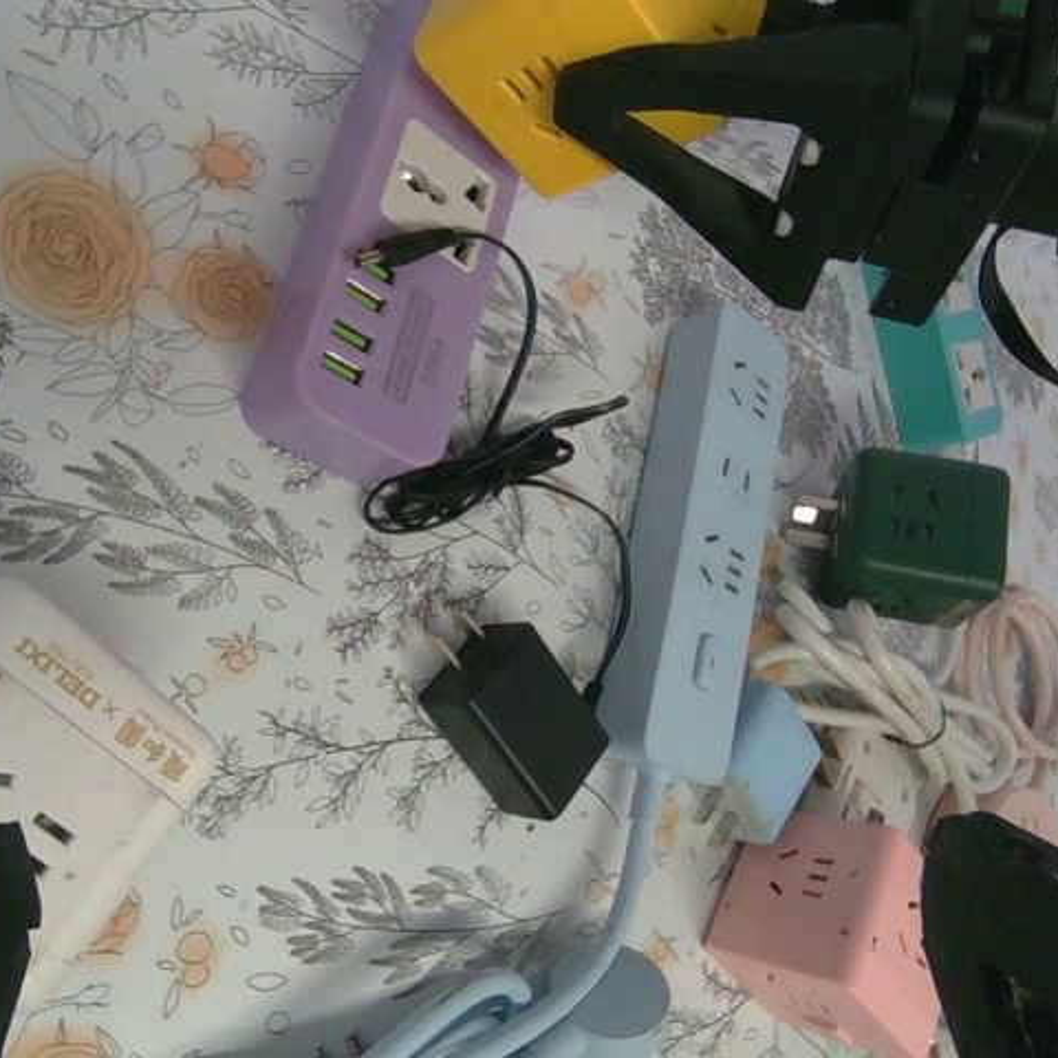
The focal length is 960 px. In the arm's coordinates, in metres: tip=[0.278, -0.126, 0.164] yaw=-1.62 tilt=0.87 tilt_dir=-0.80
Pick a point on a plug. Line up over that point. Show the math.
Plug: pixel (505, 706)
Where the gripper would land: (125, 785)
Error right in the image ≈ 0.119 m
Error up in the image ≈ 0.011 m
Image right, in the arm's axes = (cos(yaw), sin(yaw)) = (cos(-1.62), sin(-1.62)) = (-0.049, -0.999)
Image up, in the arm's axes = (-sin(yaw), cos(yaw)) = (0.999, -0.049)
Move = error right · image right + error up · image up = 0.119 · (-0.049, -0.999) + 0.011 · (0.999, -0.049) = (0.005, -0.119) m
Goal = tip + move = (0.278, -0.126) + (0.005, -0.119) = (0.283, -0.245) m
Distance to move = √(0.005² + (-0.119)²) = 0.119 m
Lined up already (within 0.02 m)? 0.119 ≥ 0.02, so no
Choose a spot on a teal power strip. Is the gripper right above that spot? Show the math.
Teal power strip: pixel (946, 402)
Where the gripper would land: (125, 785)
Error right in the image ≈ 0.396 m
Error up in the image ≈ 0.148 m
Image right, in the arm's axes = (cos(yaw), sin(yaw)) = (cos(-1.62), sin(-1.62)) = (-0.049, -0.999)
Image up, in the arm's axes = (-sin(yaw), cos(yaw)) = (0.999, -0.049)
Move = error right · image right + error up · image up = 0.396 · (-0.049, -0.999) + 0.148 · (0.999, -0.049) = (0.128, -0.403) m
Goal = tip + move = (0.278, -0.126) + (0.128, -0.403) = (0.406, -0.529) m
Distance to move = √(0.128² + (-0.403)²) = 0.423 m
Lined up (within 0.02 m)? 0.423 ≥ 0.02, so no
